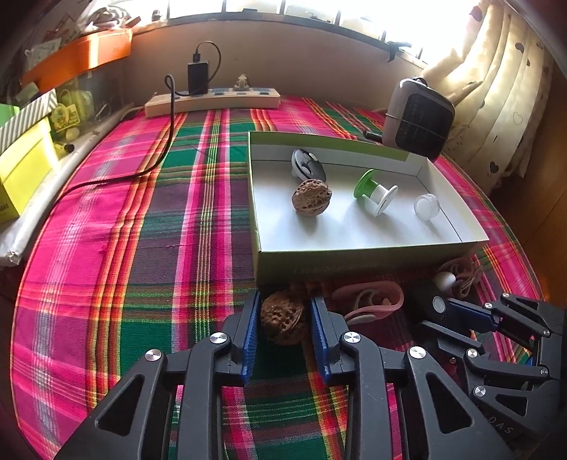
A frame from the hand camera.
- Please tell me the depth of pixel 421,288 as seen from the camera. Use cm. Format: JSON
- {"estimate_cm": 12.6}
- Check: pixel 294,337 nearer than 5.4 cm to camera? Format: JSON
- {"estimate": false}
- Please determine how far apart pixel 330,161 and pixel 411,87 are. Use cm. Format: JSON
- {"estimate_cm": 18.9}
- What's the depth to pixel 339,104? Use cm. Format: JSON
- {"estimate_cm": 46.3}
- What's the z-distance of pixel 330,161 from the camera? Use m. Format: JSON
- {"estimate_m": 0.231}
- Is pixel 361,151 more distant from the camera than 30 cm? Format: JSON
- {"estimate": false}
